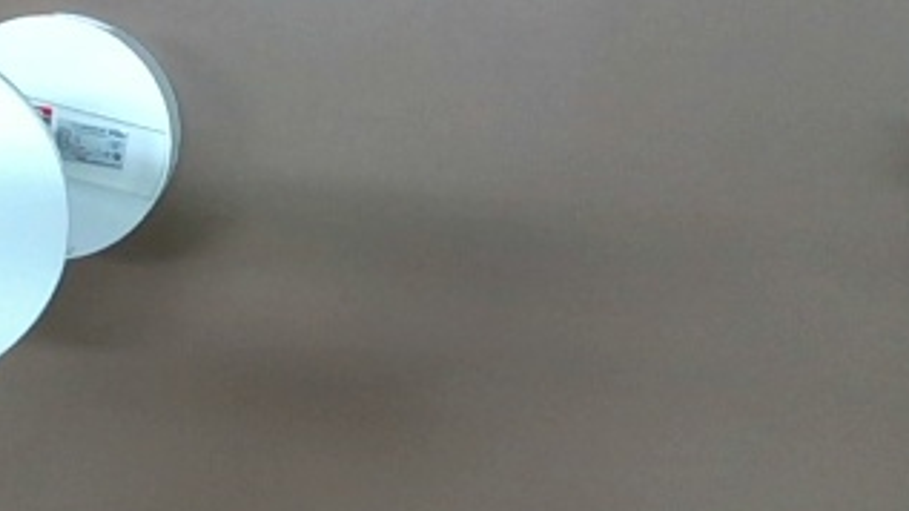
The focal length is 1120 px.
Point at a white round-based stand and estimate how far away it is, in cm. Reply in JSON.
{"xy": [104, 99], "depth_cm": 52.5}
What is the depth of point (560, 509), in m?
0.586
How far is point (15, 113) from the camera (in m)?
0.343
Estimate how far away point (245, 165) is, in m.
0.561
